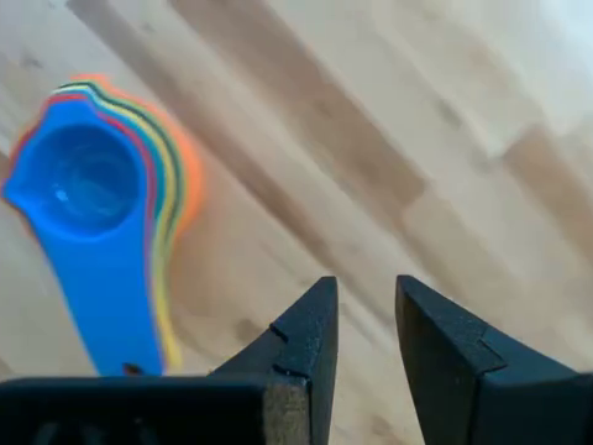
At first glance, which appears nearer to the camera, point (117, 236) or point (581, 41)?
point (117, 236)

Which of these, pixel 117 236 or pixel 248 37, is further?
pixel 248 37

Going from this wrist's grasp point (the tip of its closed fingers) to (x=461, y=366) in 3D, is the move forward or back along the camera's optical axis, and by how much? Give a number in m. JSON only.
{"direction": "back", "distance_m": 0.045}

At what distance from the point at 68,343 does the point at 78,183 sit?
0.423 feet

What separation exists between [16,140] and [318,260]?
0.195 metres

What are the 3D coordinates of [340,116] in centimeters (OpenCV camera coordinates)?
(2.8, -6.7, 25.2)

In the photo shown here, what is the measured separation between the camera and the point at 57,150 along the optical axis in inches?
7.28

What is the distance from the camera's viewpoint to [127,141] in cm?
18.2

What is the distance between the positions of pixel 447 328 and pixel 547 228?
9.20 inches

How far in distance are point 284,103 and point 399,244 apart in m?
0.116

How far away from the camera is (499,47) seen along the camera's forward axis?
248 mm

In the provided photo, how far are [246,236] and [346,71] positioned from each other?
122 millimetres

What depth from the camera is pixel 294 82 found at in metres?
0.251

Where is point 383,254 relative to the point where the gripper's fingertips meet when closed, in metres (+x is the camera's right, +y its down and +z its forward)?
(0.037, 0.001, 0.151)

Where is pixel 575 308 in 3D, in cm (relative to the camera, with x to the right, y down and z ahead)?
(19.4, 6.0, 26.0)

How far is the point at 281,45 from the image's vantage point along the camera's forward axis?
0.249 m

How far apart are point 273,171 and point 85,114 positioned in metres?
0.107

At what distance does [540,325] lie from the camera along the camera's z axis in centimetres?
26.1

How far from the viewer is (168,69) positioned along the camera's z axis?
0.251m

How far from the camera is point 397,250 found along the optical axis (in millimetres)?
258

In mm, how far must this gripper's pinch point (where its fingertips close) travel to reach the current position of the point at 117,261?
128

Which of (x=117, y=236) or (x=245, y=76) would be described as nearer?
(x=117, y=236)

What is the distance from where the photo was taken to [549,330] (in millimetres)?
261

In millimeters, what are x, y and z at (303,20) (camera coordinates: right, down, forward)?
(5, -125, 248)

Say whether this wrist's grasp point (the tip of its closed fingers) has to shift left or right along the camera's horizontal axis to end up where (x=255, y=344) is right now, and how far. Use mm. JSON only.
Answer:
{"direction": "left", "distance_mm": 28}
